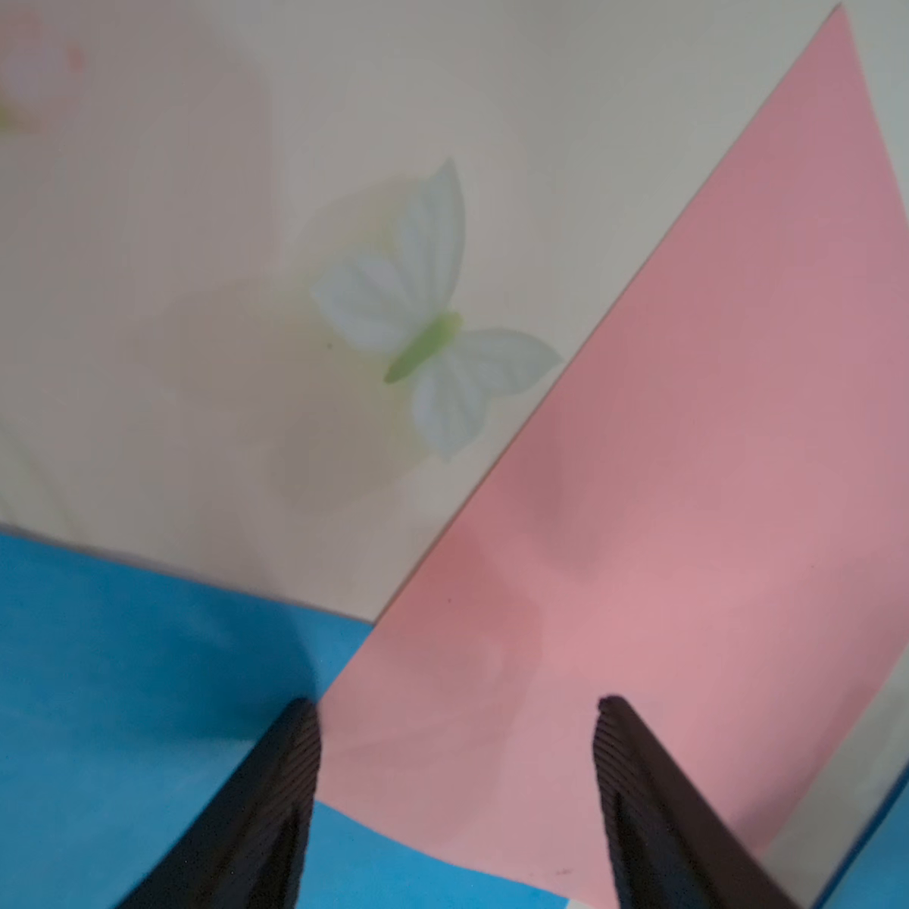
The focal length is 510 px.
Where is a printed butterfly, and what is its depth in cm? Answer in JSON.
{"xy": [380, 298], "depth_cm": 8.6}
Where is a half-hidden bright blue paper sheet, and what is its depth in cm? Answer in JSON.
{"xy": [11, 702], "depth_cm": 7.7}
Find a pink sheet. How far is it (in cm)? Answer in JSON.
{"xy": [703, 551], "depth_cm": 13.3}
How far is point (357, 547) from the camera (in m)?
0.094
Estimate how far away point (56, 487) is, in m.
0.074
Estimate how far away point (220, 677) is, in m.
0.089
